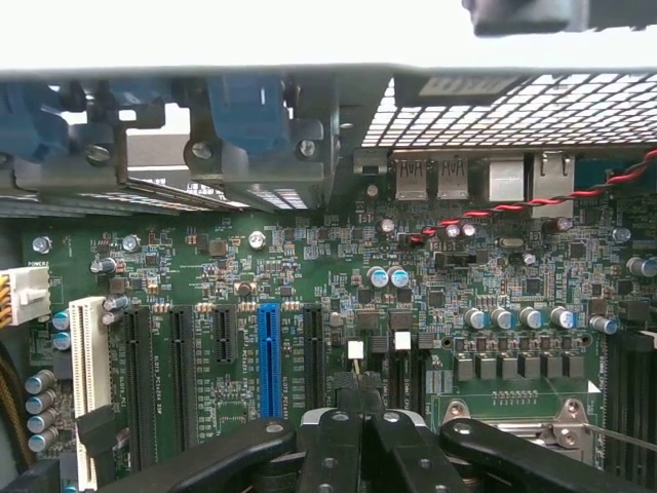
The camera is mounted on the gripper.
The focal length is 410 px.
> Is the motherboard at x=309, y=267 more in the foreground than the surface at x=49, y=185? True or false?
false
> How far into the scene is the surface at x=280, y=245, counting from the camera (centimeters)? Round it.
19
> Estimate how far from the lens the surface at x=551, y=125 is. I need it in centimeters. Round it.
12
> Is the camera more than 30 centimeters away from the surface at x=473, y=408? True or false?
false
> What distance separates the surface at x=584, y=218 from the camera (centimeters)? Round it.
19
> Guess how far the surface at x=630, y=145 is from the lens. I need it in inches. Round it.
6
